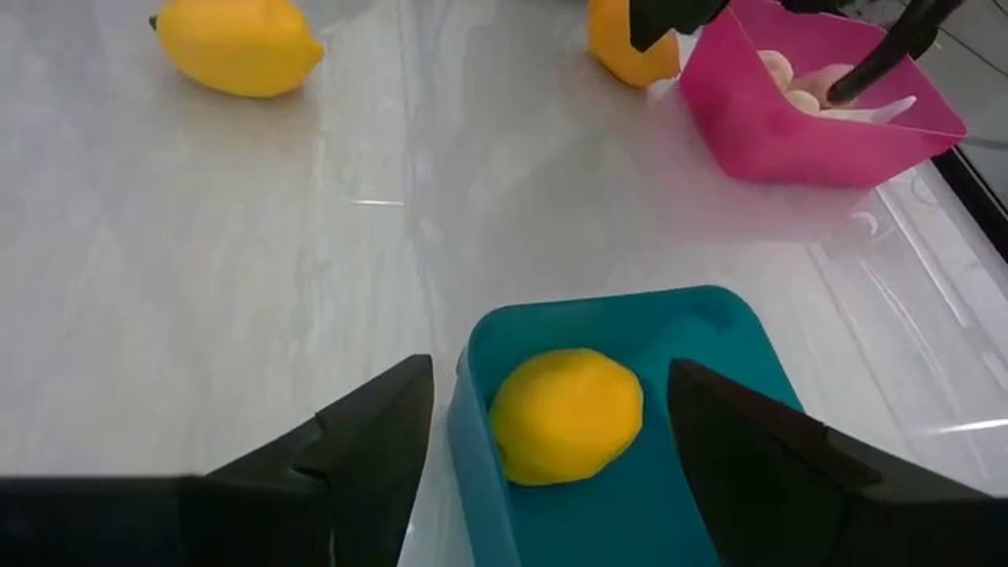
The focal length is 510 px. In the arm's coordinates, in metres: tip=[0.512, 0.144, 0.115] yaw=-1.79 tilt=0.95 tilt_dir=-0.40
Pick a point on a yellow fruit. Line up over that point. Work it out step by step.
Yellow fruit: pixel (569, 402)
Spot straight below the gripper: (495, 446)
Offset right in the picture ≈ 0.027 m
Offset up in the picture ≈ 0.019 m
Picture right, in the arm's axes = (cos(yaw), sin(yaw)) = (cos(-1.79), sin(-1.79)) = (-0.217, -0.976)
Picture up, in the arm's axes = (-sin(yaw), cos(yaw)) = (0.976, -0.217)
Move = offset right × picture right + offset up × picture up = 0.027 × (-0.217, -0.976) + 0.019 × (0.976, -0.217) = (0.013, -0.030) m
Goal = tip + move = (0.512, 0.144) + (0.013, -0.030) = (0.525, 0.114) m
Distance to move = √(0.013² + (-0.030)²) = 0.033 m
Lined up already (within 0.02 m)? 0.033 ≥ 0.02, so no
